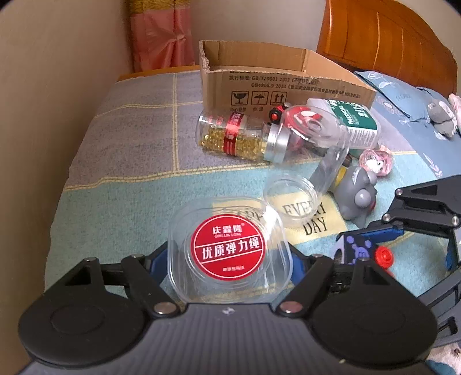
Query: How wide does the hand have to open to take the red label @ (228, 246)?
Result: 44 millimeters
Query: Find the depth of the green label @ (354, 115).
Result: 206 millimeters
